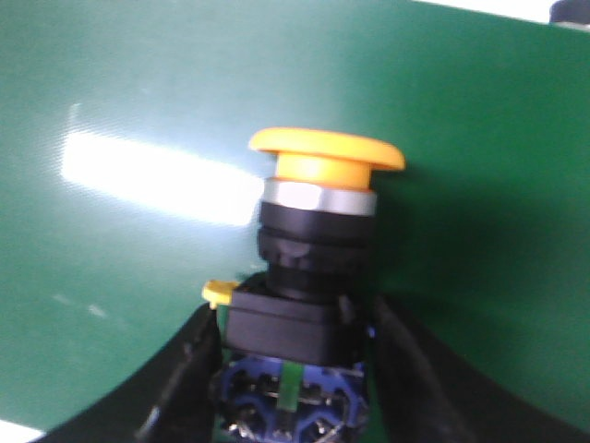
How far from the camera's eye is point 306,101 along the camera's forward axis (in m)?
0.129

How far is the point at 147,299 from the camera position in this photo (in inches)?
5.26

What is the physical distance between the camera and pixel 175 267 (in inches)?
5.23

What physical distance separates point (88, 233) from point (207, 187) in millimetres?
37

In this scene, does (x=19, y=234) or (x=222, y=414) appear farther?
(x=19, y=234)

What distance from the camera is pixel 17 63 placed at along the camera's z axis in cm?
13.2

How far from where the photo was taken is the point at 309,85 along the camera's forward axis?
0.129 m

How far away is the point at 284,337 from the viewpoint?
9.6cm

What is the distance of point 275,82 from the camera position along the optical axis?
0.129 m

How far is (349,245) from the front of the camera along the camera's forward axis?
101mm

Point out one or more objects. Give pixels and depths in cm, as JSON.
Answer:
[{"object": "button", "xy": [318, 226], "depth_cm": 9.7}]

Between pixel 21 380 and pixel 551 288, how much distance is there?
15.6cm

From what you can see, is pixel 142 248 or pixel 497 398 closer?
pixel 497 398

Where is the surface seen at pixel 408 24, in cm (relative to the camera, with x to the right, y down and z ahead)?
(3.2, -5.6, 12.7)

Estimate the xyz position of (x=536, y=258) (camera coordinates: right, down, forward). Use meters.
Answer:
(0.068, 0.011, 0.128)

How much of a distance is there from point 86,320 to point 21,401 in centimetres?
3.2

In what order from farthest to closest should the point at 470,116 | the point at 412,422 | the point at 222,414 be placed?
the point at 470,116
the point at 222,414
the point at 412,422

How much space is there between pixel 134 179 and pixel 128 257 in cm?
2.3
